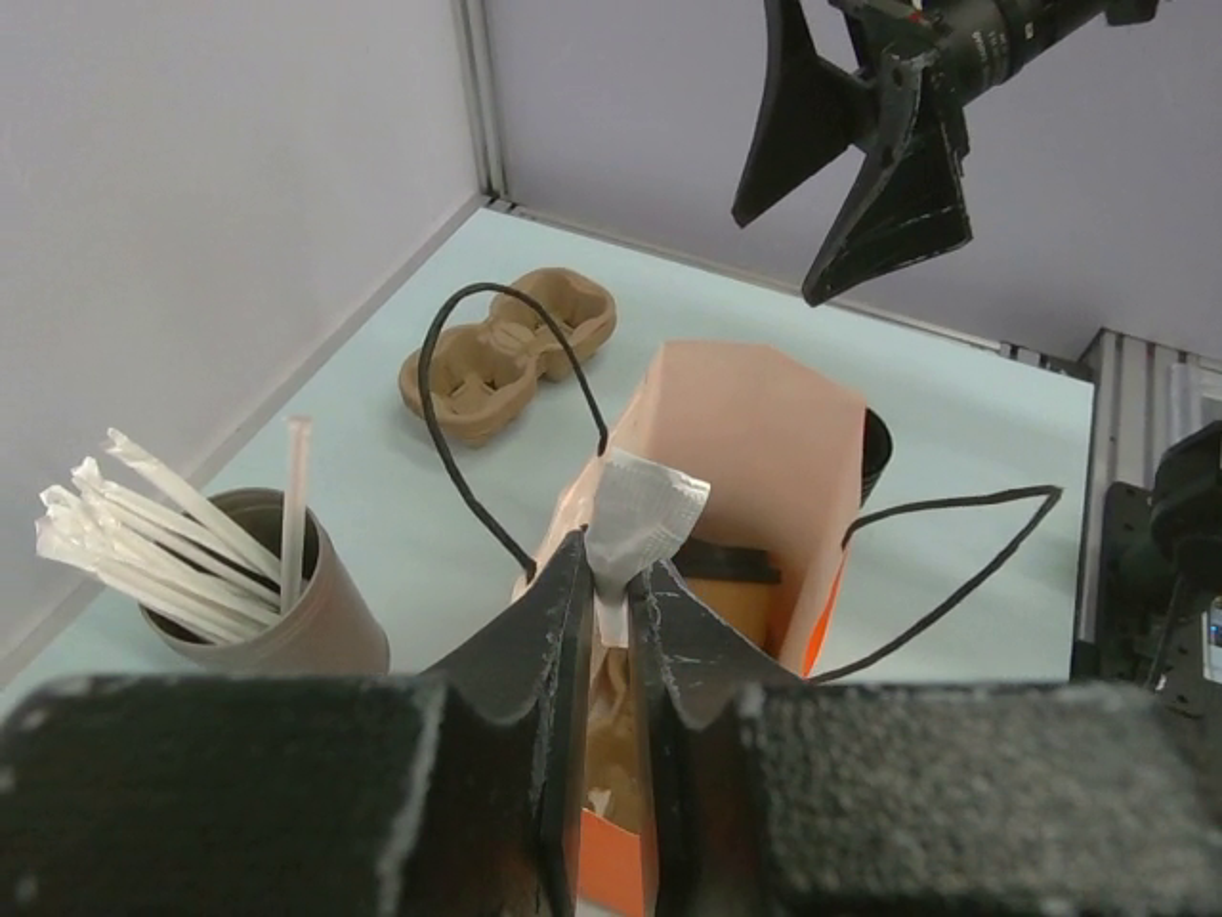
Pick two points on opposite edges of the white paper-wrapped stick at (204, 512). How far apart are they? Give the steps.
Physical size ≈ 12.7 cm
Endpoints: (109, 436), (279, 573)
Size in the image = √((279 - 109)² + (573 - 436)²) = 218 px
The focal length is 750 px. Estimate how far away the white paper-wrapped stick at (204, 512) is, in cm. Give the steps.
Distance from the camera = focal length × physical size / size in the image = 750 × 12.7 / 218 = 43.7 cm
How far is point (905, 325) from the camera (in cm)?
82.5
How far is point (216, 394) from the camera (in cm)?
66.6
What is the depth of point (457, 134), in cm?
86.8
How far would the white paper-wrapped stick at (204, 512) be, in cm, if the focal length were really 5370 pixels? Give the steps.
Distance from the camera = focal length × physical size / size in the image = 5370 × 12.7 / 218 = 312.8 cm
